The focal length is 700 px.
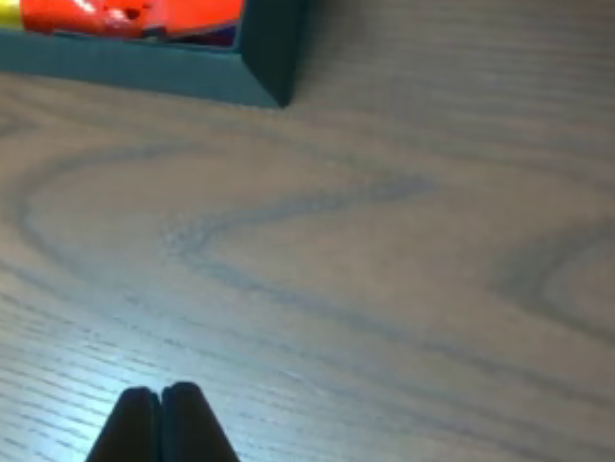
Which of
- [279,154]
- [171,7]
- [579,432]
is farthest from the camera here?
[279,154]

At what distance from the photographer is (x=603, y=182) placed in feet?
0.982

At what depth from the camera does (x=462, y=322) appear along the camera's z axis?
11.92 inches

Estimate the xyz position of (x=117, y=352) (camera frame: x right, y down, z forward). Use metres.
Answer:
(-0.090, 0.058, 0.325)

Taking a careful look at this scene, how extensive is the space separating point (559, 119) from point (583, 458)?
0.129 metres

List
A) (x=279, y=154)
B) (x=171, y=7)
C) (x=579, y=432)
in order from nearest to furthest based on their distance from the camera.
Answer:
1. (x=171, y=7)
2. (x=579, y=432)
3. (x=279, y=154)

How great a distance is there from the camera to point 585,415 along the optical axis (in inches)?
11.57

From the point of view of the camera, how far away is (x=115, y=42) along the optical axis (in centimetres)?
25.2

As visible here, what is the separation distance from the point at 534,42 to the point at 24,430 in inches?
11.37

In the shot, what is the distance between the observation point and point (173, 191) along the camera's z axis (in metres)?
0.326

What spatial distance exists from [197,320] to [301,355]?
4.9 cm

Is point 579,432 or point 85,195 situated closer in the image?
point 579,432

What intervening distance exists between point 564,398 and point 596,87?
12.1 centimetres

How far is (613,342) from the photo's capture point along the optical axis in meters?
0.294

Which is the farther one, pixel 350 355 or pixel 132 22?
pixel 350 355

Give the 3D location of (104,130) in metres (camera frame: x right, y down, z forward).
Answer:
(-0.100, -0.050, 0.335)

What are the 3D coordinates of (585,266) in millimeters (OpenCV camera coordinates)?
(103, 13, 298)

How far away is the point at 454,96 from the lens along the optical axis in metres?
0.311

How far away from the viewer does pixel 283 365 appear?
12.29 inches

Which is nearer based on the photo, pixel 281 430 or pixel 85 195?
pixel 281 430

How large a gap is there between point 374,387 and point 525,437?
0.187 feet

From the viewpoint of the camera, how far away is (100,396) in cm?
32.4

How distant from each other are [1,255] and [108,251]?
6.1 centimetres
